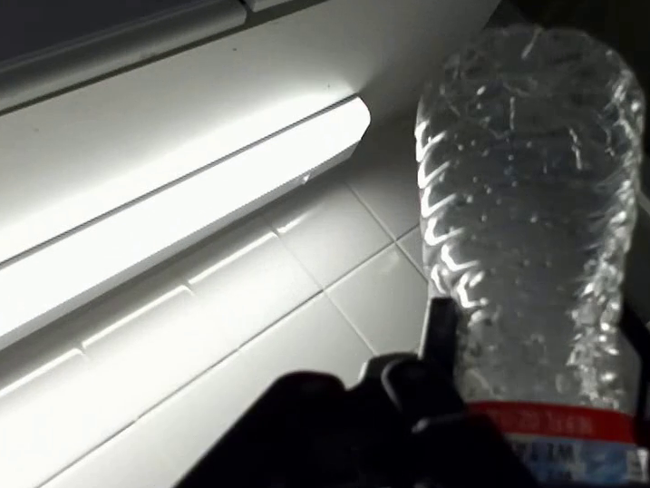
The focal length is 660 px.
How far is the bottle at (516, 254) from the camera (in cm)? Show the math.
Physical size ≈ 4.6 cm
Edges: (422, 256), (628, 252)
Size in pixels = √((628 − 422)² + (256 − 252)²) = 206 px
Depth = focal length × physical size ÷ size in pixels = 660 × 4.6 ÷ 206 = 14.7 cm
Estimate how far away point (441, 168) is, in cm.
15.2
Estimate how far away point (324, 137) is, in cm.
77.3
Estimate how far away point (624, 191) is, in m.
0.144
